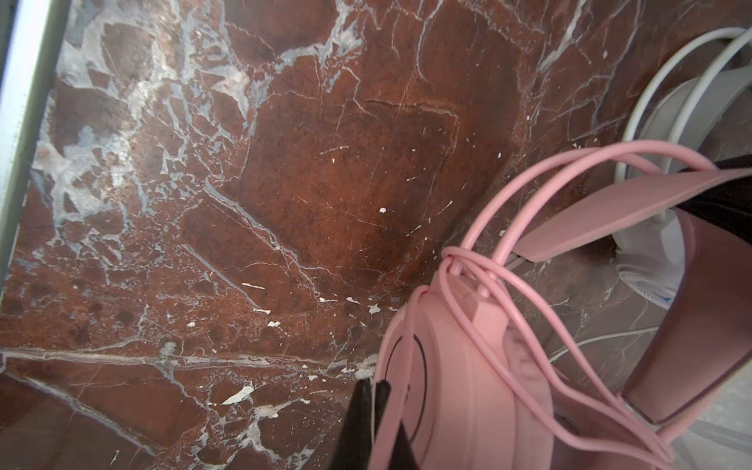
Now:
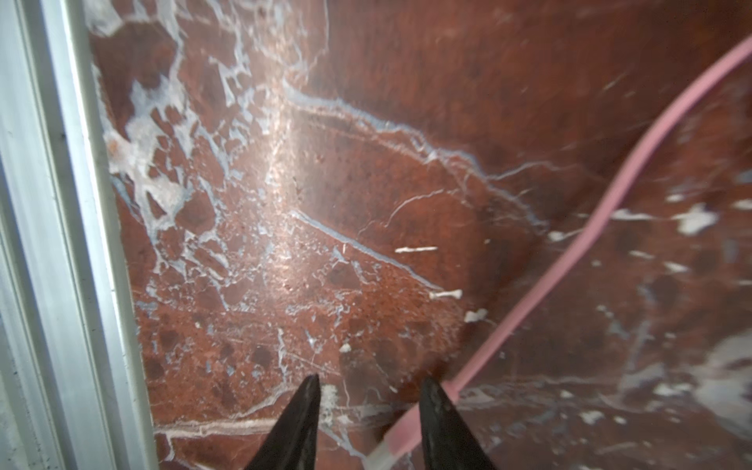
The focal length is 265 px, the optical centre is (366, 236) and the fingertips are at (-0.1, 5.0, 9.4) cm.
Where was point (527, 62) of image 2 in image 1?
[333, 227]
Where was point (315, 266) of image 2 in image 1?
[188, 277]
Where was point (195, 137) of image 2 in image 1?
[126, 179]
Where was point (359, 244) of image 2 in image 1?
[221, 274]
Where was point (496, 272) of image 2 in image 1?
[290, 307]
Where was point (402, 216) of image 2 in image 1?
[251, 269]
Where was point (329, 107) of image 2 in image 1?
[230, 204]
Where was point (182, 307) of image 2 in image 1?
[65, 273]
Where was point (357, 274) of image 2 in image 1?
[214, 289]
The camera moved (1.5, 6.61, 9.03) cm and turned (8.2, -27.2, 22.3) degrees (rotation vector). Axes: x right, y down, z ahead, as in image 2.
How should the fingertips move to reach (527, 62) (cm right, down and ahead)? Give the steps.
Match in image 1: (333, 227)
Lens distortion: small
Corrected for the turn = (333, 227) rotated by (-8.2, 27.2, -22.3) degrees = (467, 254)
Shift in y = 254 − 62 = 192 px
Pixels from centre = 254 − 236 = 18 px
Depth = (focal length × move down − pixels from centre × move ahead) / shift = (265 × 6.61 − 18 × 9.03) / 192 = (1751.65 − 162.54) / 192 = 1589.11 / 192 = 8.3 cm
Right of the camera ≈ 5.1 cm
Down from the camera ≈ -5.1 cm
Offset = (right, down, depth) − fingertips = (5.1, -5.1, 8.3) − (-0.1, 5.0, 9.4) = (5.2, -10.1, -1.1) cm
Is that point where the fingertips would close? no
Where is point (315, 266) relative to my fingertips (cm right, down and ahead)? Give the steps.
Match in image 1: (188, 277)
Lens distortion: small
Corrected for the turn = (188, 277) rotated by (-8.2, 27.2, -22.3) degrees = (360, 343)
Shift in y = 343 − 266 = 77 px
Pixels from centre = 343 − 236 = 107 px
Depth = (focal length × move down − pixels from centre × move ahead) / shift = (265 × 6.61 − 107 × 9.03) / 77 = (1751.65 − 966.21) / 77 = 785.44 / 77 = 10.2 cm
Right of the camera = (x − centre x) × depth / focal length = (315 − 366) × 10.2 / 265 = -2.0 cm
Down from the camera = (y − centre y) × depth / focal length = (266 − 236) × 10.2 / 265 = 1.2 cm
Offset = (right, down, depth) − fingertips = (-2.0, 1.2, 10.2) − (-0.1, 5.0, 9.4) = (-1.9, -3.8, 0.8) cm
Is that point where the fingertips would close? no
